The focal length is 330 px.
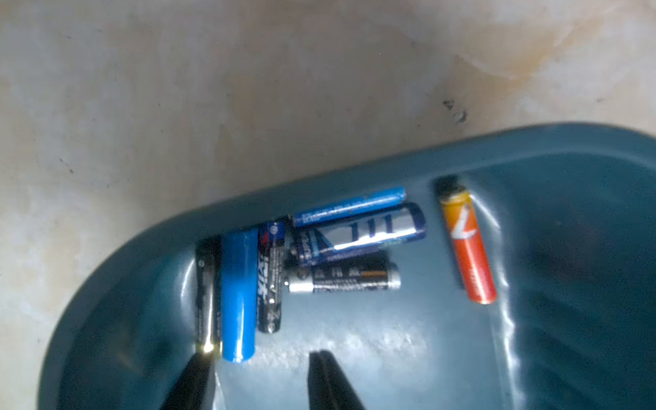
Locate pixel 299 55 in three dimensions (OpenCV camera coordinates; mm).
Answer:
(-12, -53, 124)

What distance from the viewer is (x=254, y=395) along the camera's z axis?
147 millimetres

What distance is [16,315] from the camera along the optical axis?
0.12 metres

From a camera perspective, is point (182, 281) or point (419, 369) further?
point (419, 369)

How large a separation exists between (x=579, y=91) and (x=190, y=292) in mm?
169

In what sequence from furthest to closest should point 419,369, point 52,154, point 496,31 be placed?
point 419,369, point 496,31, point 52,154

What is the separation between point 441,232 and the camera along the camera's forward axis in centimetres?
14.4

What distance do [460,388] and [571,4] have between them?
0.15 metres

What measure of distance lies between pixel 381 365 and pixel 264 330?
54 mm

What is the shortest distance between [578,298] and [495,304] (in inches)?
1.07

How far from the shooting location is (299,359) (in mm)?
147

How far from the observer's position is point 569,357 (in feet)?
0.48

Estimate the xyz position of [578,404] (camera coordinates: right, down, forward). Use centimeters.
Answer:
(9.0, 6.8, 14.8)

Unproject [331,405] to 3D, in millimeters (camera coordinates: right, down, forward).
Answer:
(0, 42, 79)

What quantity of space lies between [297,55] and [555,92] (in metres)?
0.10

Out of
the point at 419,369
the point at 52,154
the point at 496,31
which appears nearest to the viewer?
the point at 52,154

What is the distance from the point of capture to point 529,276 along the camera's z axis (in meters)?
0.15

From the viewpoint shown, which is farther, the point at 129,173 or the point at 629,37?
the point at 629,37

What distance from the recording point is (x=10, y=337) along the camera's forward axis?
0.13 m

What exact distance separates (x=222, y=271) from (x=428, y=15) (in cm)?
11.9

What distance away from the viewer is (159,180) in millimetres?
124

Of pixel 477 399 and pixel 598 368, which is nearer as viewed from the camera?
pixel 598 368

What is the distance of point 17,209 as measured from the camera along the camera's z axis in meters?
0.12
